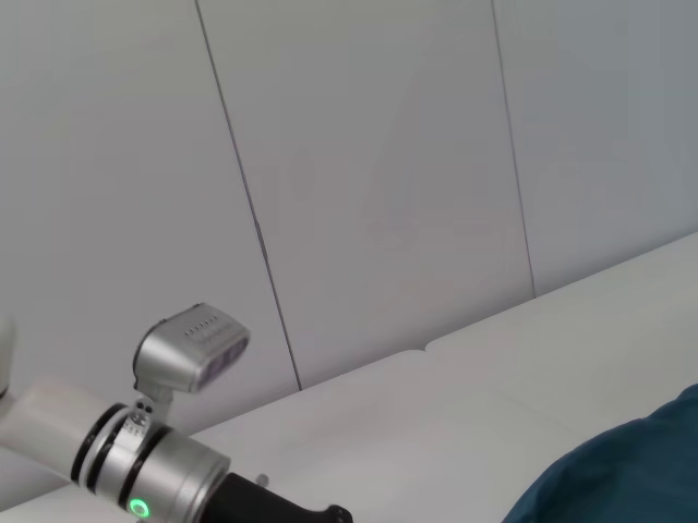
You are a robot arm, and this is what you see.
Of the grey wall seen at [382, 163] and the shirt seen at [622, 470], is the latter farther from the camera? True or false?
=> False
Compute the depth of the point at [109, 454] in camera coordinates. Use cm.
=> ~41.9 centimetres
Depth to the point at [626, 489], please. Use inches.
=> ~21.6 inches
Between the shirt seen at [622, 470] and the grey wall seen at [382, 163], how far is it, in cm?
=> ~46.6 centimetres
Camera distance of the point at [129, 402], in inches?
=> ~31.3 inches
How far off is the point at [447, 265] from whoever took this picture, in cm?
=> ~94.7 centimetres
